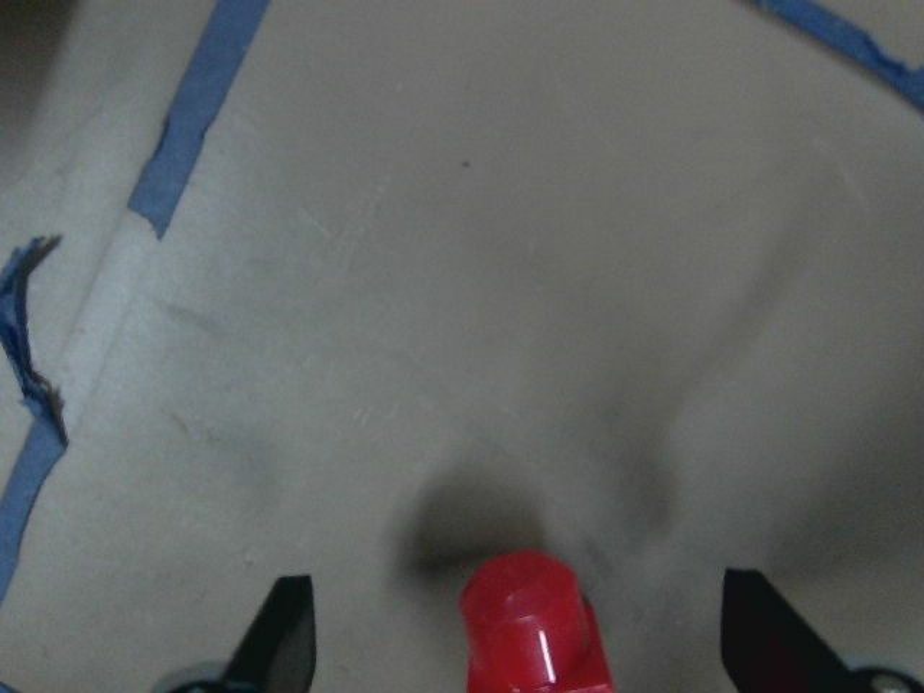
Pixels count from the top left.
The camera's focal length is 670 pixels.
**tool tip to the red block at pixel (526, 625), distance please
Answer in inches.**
0.8 in

